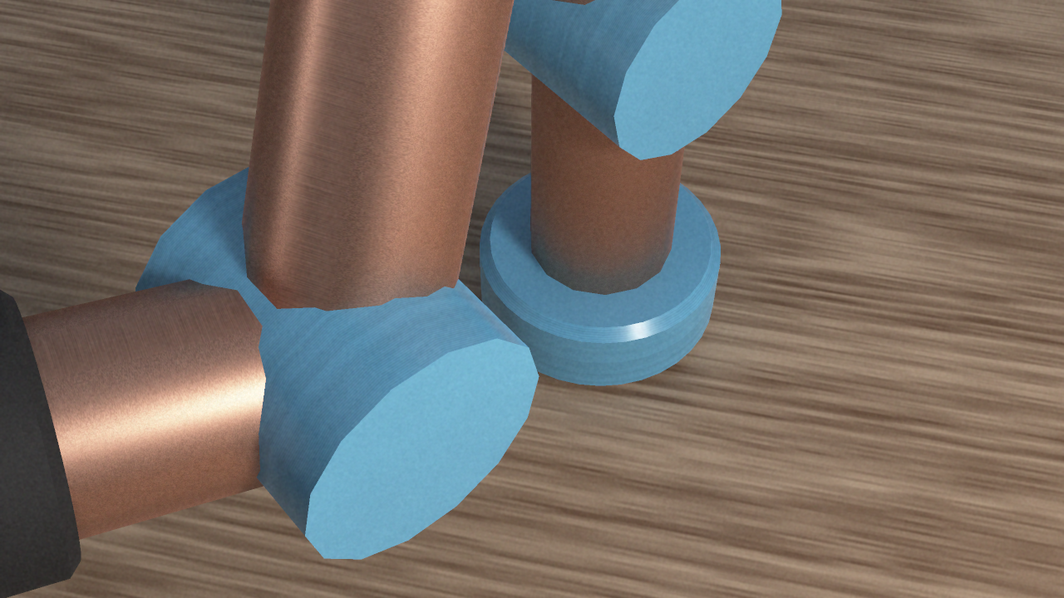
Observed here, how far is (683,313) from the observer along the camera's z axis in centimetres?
51.7

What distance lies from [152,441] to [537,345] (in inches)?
8.90

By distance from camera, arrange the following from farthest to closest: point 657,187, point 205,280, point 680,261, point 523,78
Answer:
1. point 523,78
2. point 680,261
3. point 657,187
4. point 205,280

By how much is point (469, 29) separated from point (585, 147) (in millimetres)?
161

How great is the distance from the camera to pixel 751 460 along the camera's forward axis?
1.696ft

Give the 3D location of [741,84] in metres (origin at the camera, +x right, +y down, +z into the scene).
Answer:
(0.066, -0.067, 0.451)

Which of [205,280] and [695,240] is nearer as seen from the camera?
[205,280]

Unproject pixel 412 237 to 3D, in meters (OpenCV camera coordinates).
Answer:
(-0.026, -0.014, 0.318)

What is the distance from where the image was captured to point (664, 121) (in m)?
0.434

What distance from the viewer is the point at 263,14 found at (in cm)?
66.0

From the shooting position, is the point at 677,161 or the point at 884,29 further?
the point at 884,29

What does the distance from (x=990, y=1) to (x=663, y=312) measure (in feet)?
0.882

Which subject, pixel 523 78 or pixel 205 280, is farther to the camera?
pixel 523 78

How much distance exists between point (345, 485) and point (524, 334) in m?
0.207

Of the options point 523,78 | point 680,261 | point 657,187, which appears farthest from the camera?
point 523,78

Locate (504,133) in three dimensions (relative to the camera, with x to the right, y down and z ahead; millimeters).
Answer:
(-12, -71, 615)

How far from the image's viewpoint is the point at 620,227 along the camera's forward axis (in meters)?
0.490

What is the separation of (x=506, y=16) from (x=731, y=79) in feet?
0.490

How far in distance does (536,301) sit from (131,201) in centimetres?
18.6

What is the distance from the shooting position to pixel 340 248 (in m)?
0.315

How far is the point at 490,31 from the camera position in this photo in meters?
0.308

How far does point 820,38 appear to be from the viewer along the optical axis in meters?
0.653

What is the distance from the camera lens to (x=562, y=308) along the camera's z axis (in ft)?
1.688
